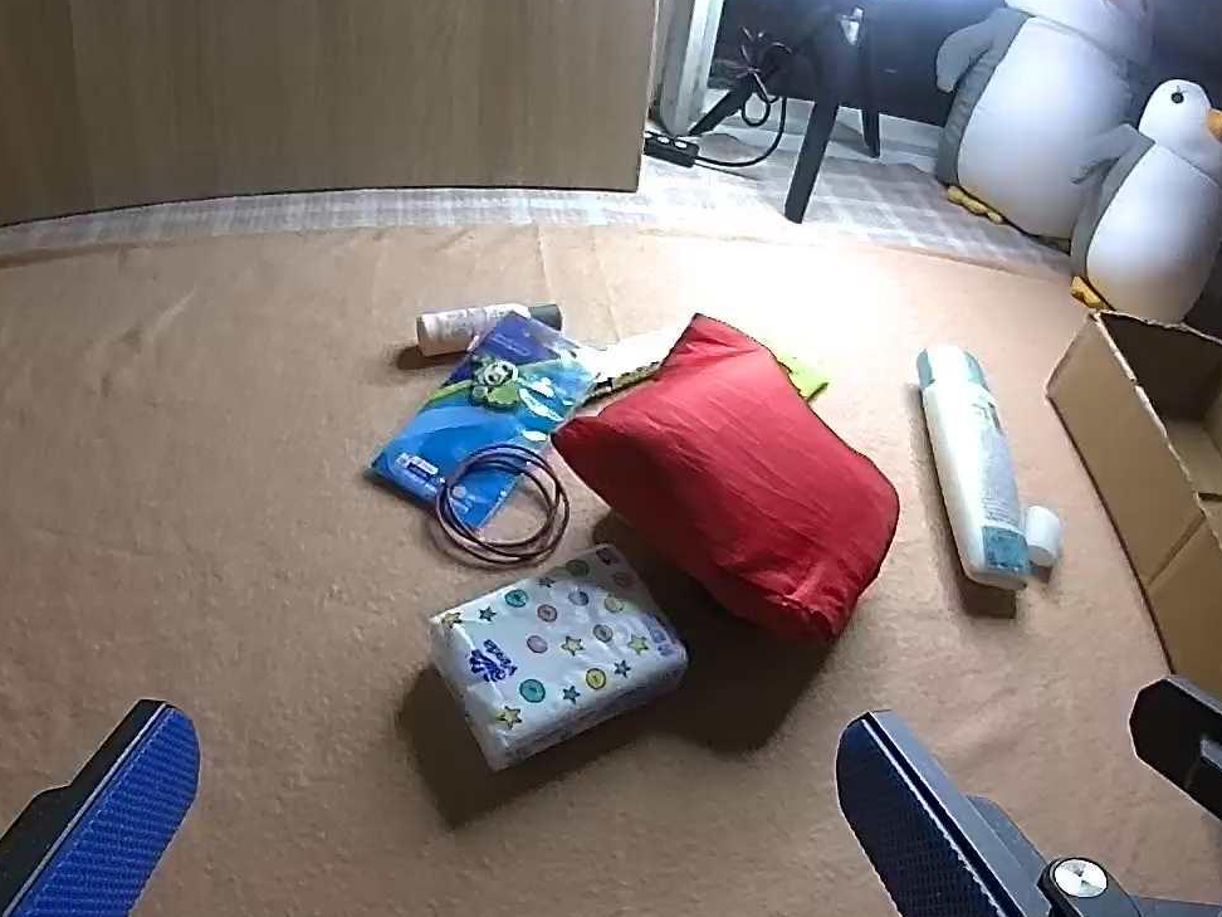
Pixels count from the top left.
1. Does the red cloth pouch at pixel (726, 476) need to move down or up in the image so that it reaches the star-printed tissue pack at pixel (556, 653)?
Down.
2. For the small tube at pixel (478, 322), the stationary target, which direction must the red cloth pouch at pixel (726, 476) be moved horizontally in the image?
Left.
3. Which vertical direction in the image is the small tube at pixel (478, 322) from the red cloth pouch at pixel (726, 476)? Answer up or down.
Up.
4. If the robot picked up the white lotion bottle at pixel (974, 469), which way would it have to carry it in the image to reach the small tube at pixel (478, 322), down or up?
Up.
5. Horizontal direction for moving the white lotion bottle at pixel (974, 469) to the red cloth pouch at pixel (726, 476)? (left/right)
Left.
